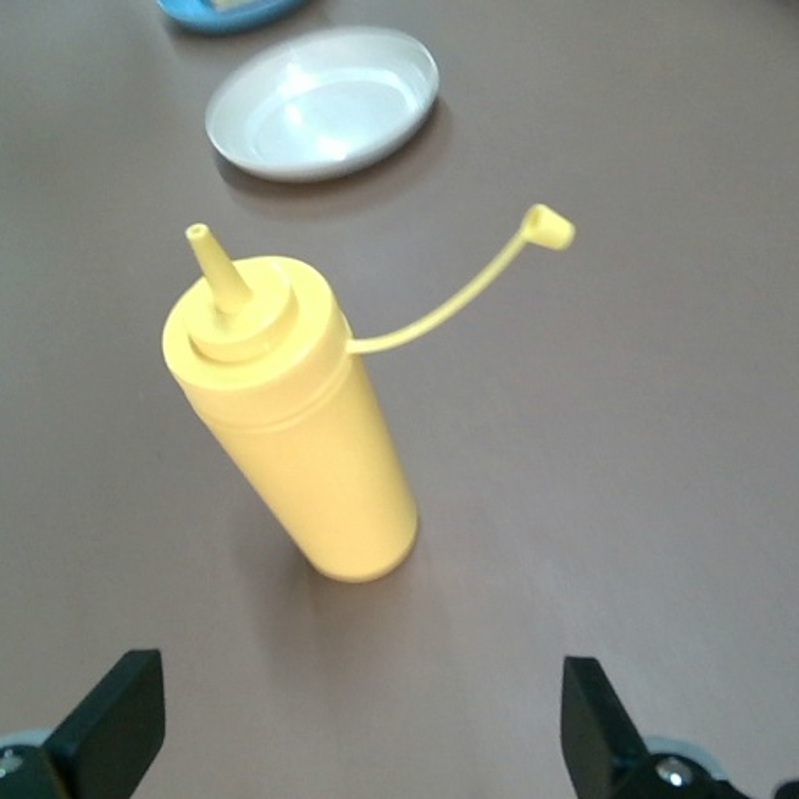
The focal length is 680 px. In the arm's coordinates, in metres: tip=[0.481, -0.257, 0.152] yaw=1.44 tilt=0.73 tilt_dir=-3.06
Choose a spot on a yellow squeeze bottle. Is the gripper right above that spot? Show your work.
Yellow squeeze bottle: at (262, 355)
Going straight down, the gripper lands at: (455, 760)
Offset right in the image ≈ -0.034 m
Offset up in the image ≈ 0.097 m
Image right, in the arm's axes = (cos(yaw), sin(yaw)) = (cos(1.44), sin(1.44)) = (0.130, 0.991)
Image up, in the arm's axes = (-sin(yaw), cos(yaw)) = (-0.991, 0.130)
Move = offset right × image right + offset up × image up = -0.034 × (0.130, 0.991) + 0.097 × (-0.991, 0.130) = (-0.101, -0.021) m
New position = tip + move = (0.481, -0.257) + (-0.101, -0.021) = (0.380, -0.278) m
Distance to move = √((-0.101)² + (-0.021)²) = 0.103 m
Lined up (within 0.02 m)? 0.103 ≥ 0.02, so no
